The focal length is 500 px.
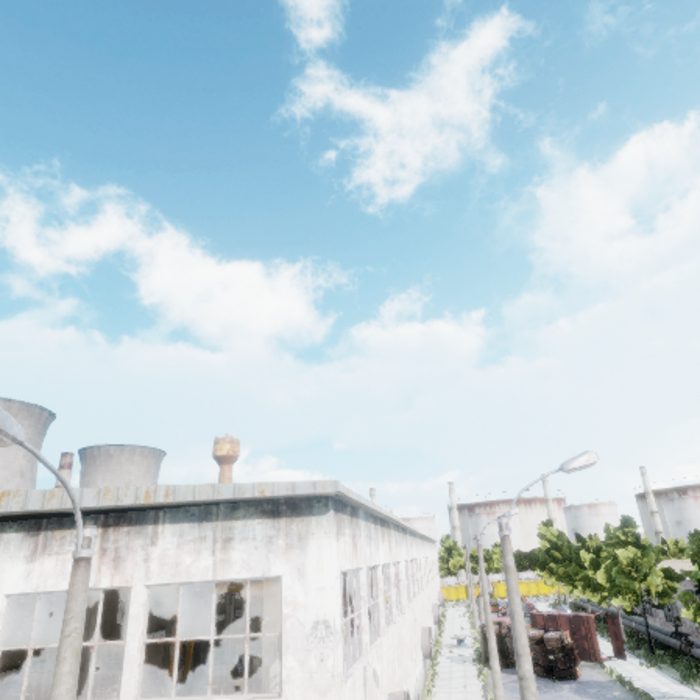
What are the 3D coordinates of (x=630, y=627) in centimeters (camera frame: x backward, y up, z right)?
(-4304, -2544, 2543)

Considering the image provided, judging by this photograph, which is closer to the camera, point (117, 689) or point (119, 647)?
point (119, 647)

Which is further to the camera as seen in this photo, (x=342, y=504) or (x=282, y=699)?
(x=342, y=504)

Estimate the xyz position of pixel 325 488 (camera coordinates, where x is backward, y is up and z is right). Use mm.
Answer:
(-12654, -3643, -589)

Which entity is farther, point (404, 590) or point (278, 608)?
point (404, 590)

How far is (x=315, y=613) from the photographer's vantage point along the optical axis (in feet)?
39.9

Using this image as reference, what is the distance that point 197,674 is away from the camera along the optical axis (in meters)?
39.1

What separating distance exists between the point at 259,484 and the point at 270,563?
2.04 metres

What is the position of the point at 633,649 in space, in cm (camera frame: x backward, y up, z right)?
(-3746, -2389, 2241)

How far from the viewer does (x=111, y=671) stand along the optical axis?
30.7 m

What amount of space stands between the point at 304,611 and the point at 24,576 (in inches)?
315

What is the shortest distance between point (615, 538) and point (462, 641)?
1766 cm

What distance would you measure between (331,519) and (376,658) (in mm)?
7511

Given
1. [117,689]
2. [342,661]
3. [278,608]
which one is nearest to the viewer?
[342,661]

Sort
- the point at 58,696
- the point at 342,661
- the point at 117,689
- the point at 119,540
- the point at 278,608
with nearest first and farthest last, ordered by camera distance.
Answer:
1. the point at 58,696
2. the point at 342,661
3. the point at 119,540
4. the point at 278,608
5. the point at 117,689

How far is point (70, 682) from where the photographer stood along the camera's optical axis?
671 centimetres

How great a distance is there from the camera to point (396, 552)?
26238mm

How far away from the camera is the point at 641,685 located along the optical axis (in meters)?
29.0

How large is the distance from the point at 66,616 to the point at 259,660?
27251 mm

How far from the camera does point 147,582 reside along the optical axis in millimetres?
13298

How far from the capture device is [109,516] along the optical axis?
46.6ft

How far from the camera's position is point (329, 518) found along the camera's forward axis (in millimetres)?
12964

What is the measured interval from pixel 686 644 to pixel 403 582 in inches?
860
